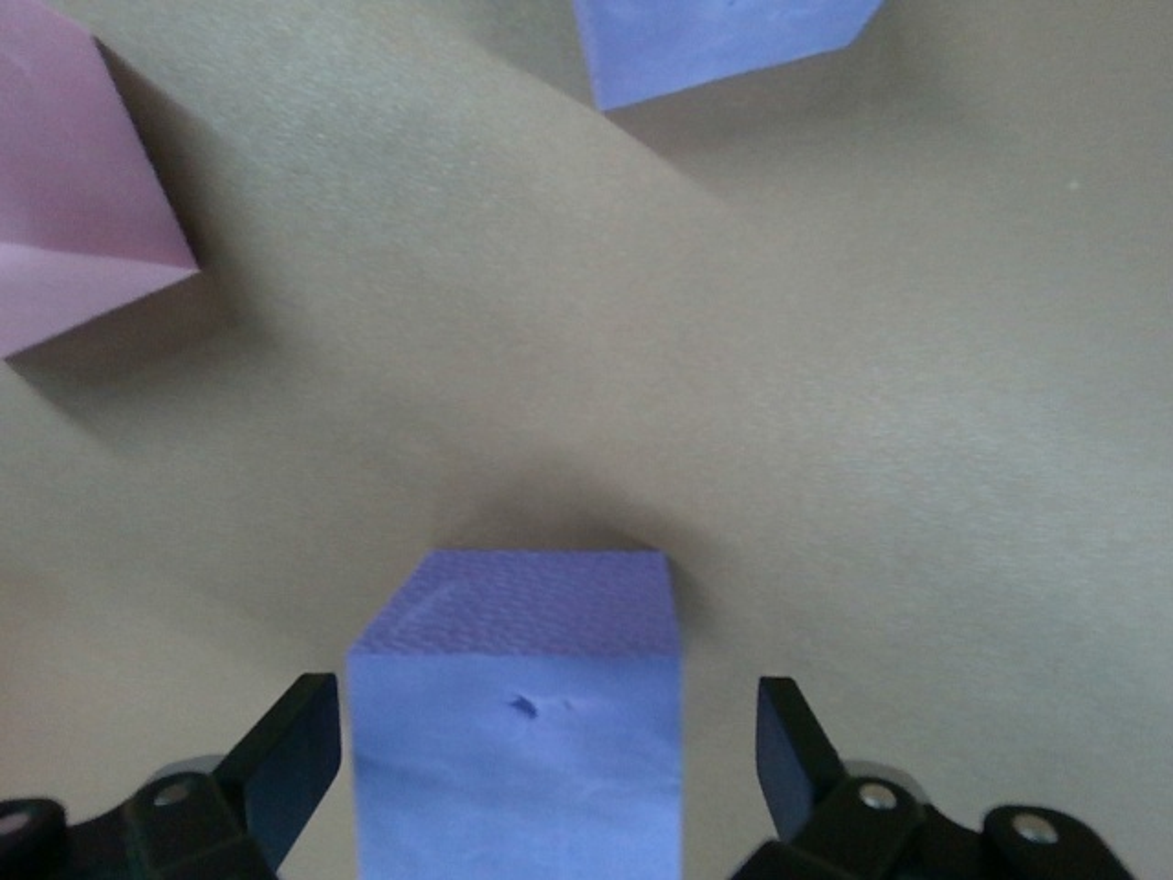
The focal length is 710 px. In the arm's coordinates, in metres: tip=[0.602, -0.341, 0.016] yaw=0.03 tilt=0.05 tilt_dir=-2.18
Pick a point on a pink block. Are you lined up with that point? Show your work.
Pink block: at (92, 237)
Where the gripper would land: (547, 716)
Offset right in the picture ≈ -0.088 m
Offset up in the picture ≈ 0.108 m
Picture right, in the arm's axes = (cos(yaw), sin(yaw)) = (cos(0.03), sin(0.03)) = (1.000, 0.030)
Picture up, in the arm's axes = (-sin(yaw), cos(yaw)) = (-0.030, 1.000)
Move = offset right × picture right + offset up × picture up = -0.088 × (1.000, 0.030) + 0.108 × (-0.030, 1.000) = (-0.091, 0.105) m
Target = tip + move = (0.602, -0.341) + (-0.091, 0.105) = (0.511, -0.236) m
Distance to move = √((-0.091)² + 0.105²) = 0.139 m
Lined up (within 0.02 m)? 0.139 ≥ 0.02, so no
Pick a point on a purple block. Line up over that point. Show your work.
Purple block: at (515, 677)
Where the gripper would land: (547, 716)
Offset right in the picture ≈ -0.001 m
Offset up in the picture ≈ 0.027 m
Picture right, in the arm's axes = (cos(yaw), sin(yaw)) = (cos(0.03), sin(0.03)) = (1.000, 0.030)
Picture up, in the arm's axes = (-sin(yaw), cos(yaw)) = (-0.030, 1.000)
Move = offset right × picture right + offset up × picture up = -0.001 × (1.000, 0.030) + 0.027 × (-0.030, 1.000) = (-0.002, 0.027) m
Target = tip + move = (0.602, -0.341) + (-0.002, 0.027) = (0.600, -0.314) m
Distance to move = √((-0.002)² + 0.027²) = 0.027 m
Lined up before the move (within 0.02 m)? 0.027 ≥ 0.02, so no
